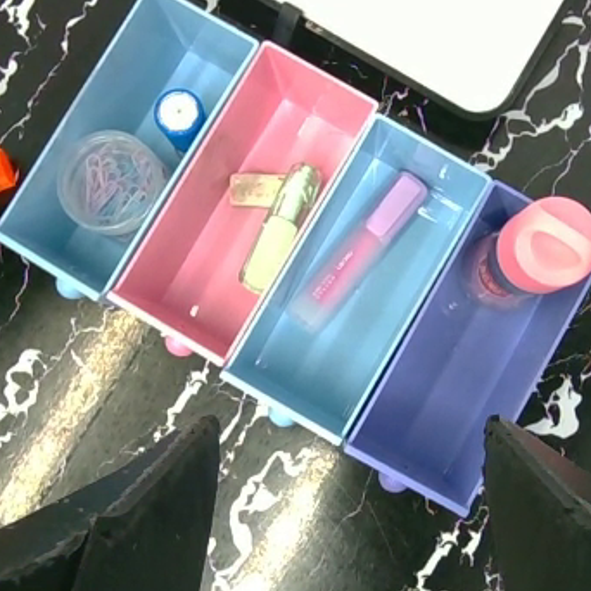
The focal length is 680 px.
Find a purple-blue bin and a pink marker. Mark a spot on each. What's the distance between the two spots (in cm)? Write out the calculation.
Purple-blue bin: pixel (469, 365), depth ≈ 43.1 cm
Pink marker: pixel (341, 273), depth ≈ 42.0 cm
Gap across the image ≈ 9.9 cm
Depth gap = 43.1 − 42.0 = 1.1 cm
Straight-line distance = √(gap across the image² + depth gap²) = √(9.9² + 1.1²) = 10.0 cm
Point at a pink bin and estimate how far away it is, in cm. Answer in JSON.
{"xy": [287, 114], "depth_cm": 43.7}
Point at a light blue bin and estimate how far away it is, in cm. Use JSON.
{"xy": [168, 45], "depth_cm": 41.9}
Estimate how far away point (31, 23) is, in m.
0.447
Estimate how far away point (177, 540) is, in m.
0.117
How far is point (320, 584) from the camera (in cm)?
43.0
